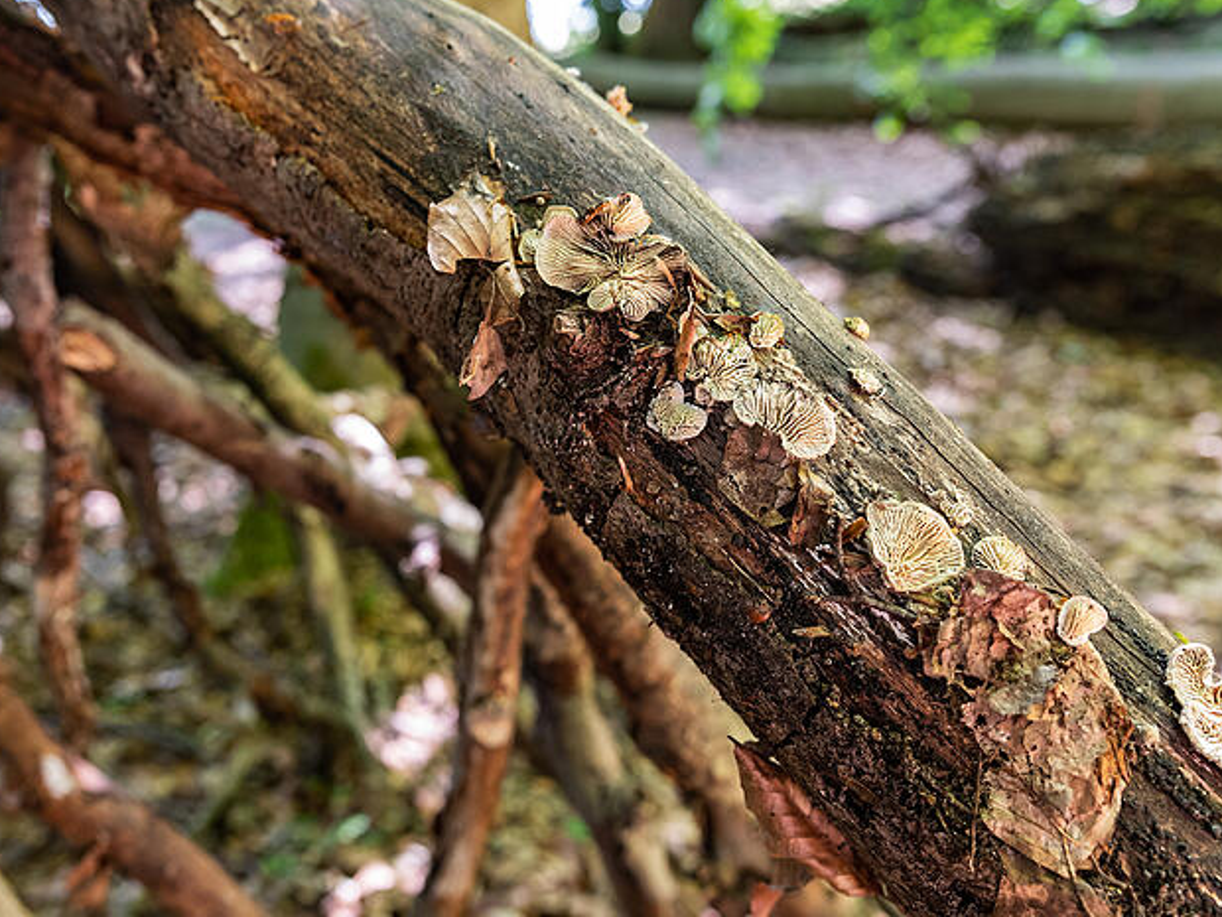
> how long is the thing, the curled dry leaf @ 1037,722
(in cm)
approximately 8.3 centimetres
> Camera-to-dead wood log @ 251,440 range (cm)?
approximately 64.0 centimetres
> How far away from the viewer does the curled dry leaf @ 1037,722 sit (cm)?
approximately 28.8 centimetres
